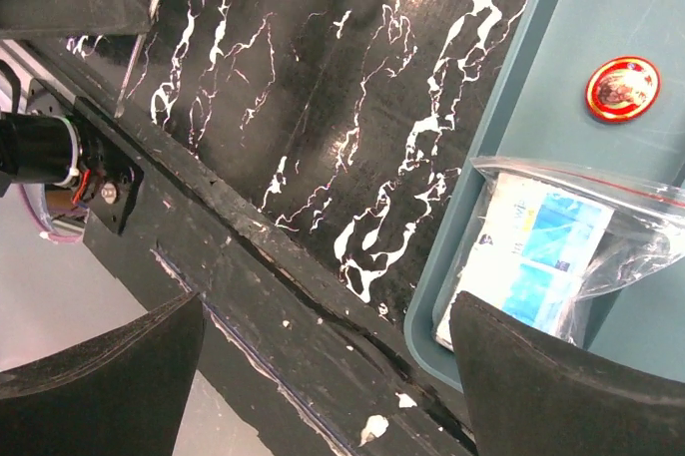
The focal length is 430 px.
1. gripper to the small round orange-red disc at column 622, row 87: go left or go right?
Right
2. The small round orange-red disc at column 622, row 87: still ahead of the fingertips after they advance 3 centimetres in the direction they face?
Yes
